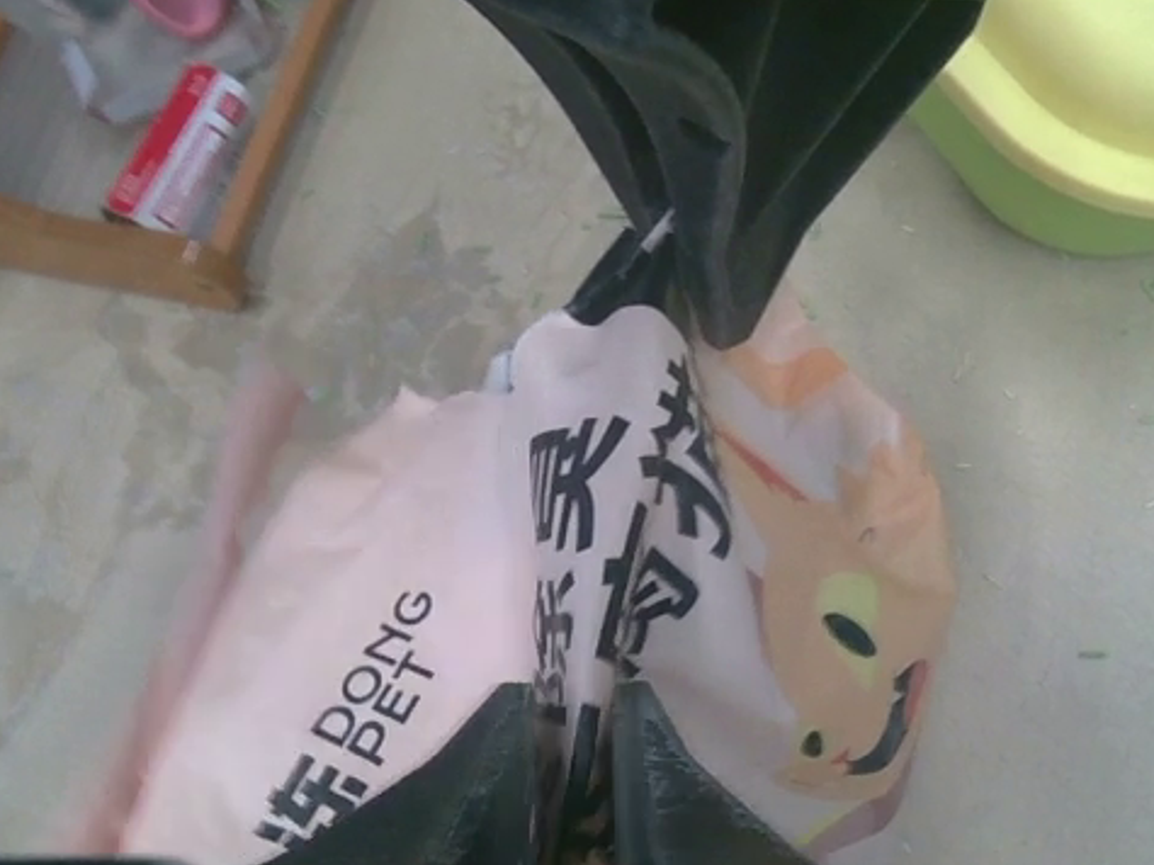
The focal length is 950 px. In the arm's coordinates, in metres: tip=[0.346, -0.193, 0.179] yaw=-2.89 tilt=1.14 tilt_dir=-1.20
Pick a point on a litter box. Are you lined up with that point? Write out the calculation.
Litter box: at (1135, 105)
Where the gripper would land, going straight down: (574, 708)
Gap right in the picture ≈ 0.120 m
Gap up in the picture ≈ 0.151 m
Picture right, in the arm's axes = (cos(yaw), sin(yaw)) = (cos(-2.89), sin(-2.89)) = (-0.969, -0.249)
Picture up, in the arm's axes = (-sin(yaw), cos(yaw)) = (0.249, -0.969)
Move = gap right * picture right + gap up * picture up = 0.120 * (-0.969, -0.249) + 0.151 * (0.249, -0.969) = (-0.079, -0.176) m
Target = tip + move = (0.346, -0.193) + (-0.079, -0.176) = (0.267, -0.369) m
Length of the move = sqrt((-0.079)^2 + (-0.176)^2) = 0.193 m
Lined up (within 0.02 m)? 0.193 >= 0.02, so no
